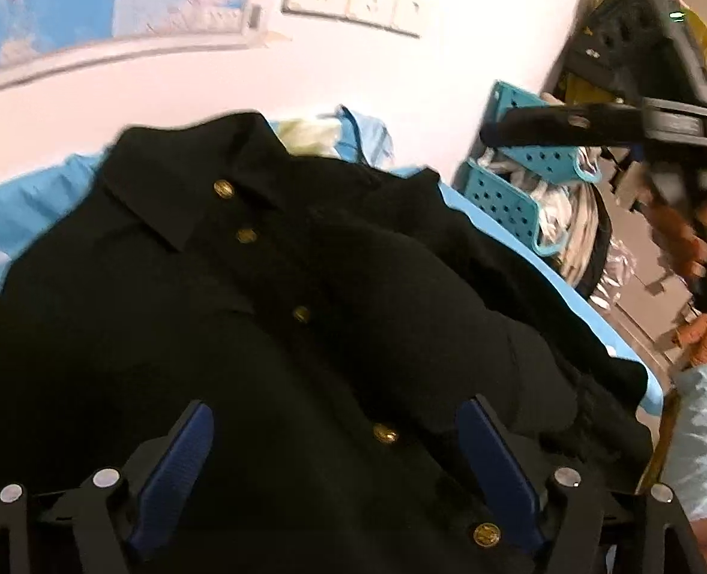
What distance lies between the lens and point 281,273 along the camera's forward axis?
0.252 meters

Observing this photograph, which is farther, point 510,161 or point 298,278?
point 510,161

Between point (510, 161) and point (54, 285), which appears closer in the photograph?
point (54, 285)

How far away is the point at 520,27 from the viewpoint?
0.614 m

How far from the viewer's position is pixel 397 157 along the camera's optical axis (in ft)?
2.135

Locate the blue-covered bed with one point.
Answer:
[580,307]

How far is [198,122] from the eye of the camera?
0.342 m

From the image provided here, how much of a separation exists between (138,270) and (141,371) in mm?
76

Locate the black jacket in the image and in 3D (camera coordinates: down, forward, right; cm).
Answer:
(275,299), at (0.8, 23.3, -5.0)

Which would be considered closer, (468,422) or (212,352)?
(468,422)

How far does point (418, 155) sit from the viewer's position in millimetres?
694

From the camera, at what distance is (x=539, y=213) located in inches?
29.84

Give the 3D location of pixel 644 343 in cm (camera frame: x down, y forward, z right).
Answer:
(24.1, 130.7, 135.6)

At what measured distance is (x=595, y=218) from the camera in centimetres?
89.1

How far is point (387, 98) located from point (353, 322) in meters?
0.453

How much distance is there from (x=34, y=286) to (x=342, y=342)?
0.213m

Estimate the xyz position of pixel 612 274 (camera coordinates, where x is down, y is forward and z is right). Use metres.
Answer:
(-0.067, 1.273, 1.088)

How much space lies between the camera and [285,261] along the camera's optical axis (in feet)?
0.856

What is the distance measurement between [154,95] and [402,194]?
0.260 metres
